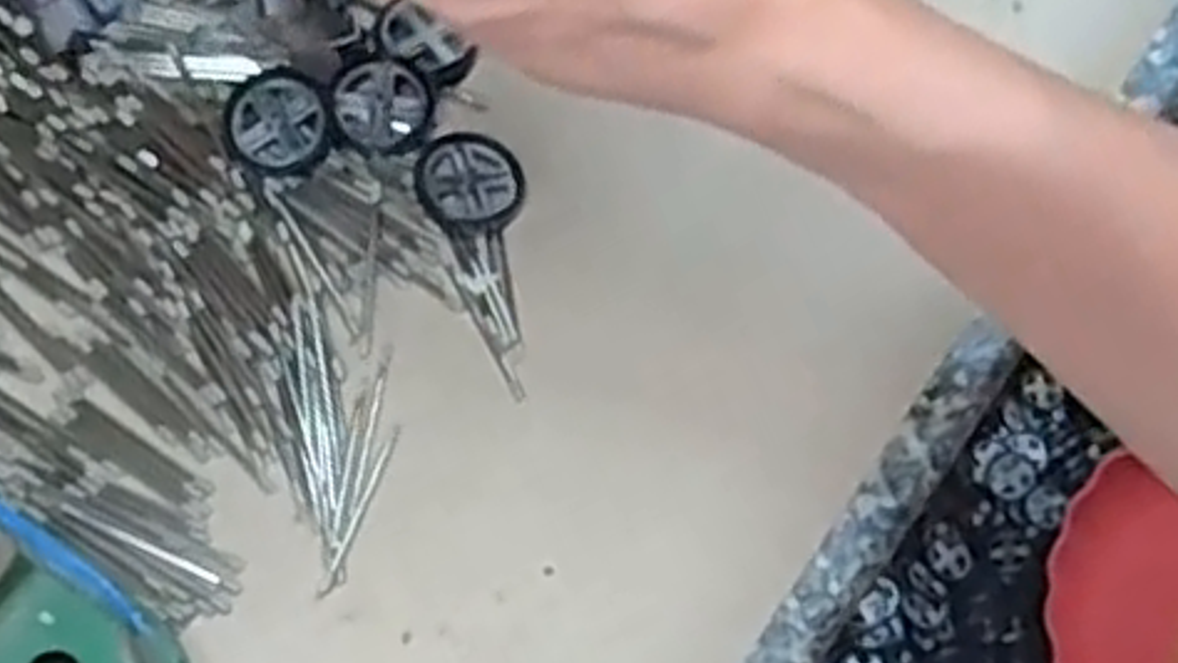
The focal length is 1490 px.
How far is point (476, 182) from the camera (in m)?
0.37
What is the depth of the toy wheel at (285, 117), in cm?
37.4
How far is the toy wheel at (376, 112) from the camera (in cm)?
37.7
